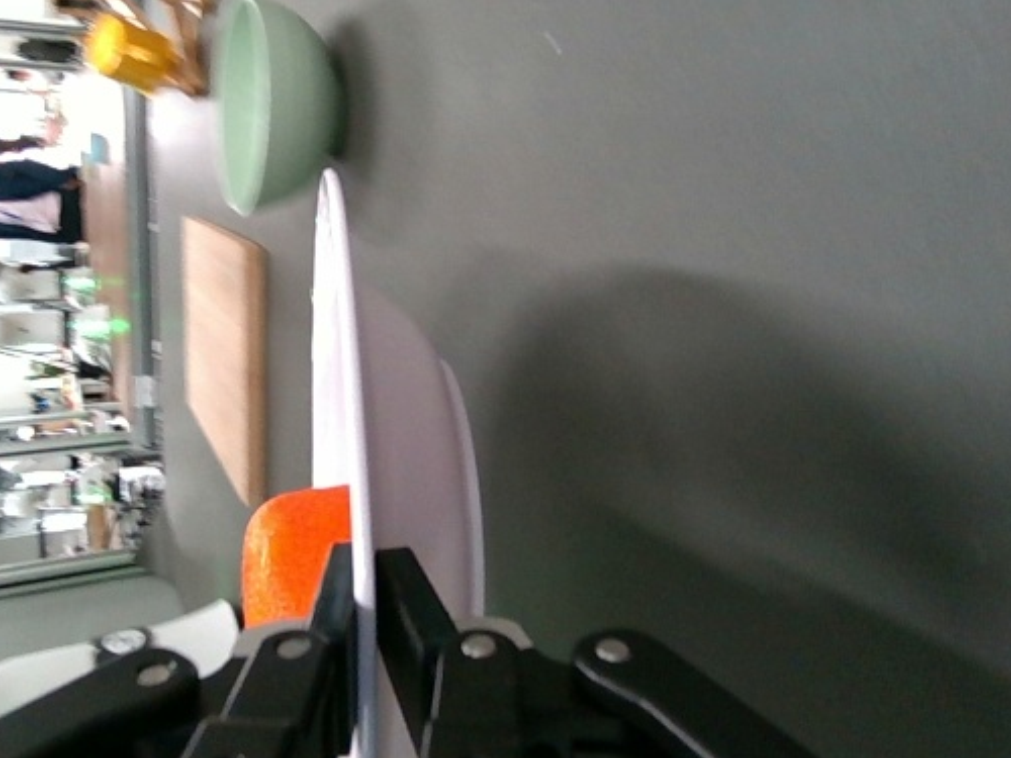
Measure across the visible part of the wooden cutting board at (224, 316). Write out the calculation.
Real size ≈ 24.6 cm
Edge pixels: (224, 231), (224, 469)
Apparent size = 469 - 231 = 238 px
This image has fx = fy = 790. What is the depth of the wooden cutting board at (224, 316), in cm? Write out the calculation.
Distance from the camera = focal length · real size / apparent size = 790 · 24.6 / 238 = 81.7 cm
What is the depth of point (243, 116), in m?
0.526
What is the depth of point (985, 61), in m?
0.152
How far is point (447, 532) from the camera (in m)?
0.171
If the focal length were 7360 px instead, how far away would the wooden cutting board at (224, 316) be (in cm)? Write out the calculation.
Distance from the camera = focal length · real size / apparent size = 7360 · 24.6 / 238 = 760.7 cm
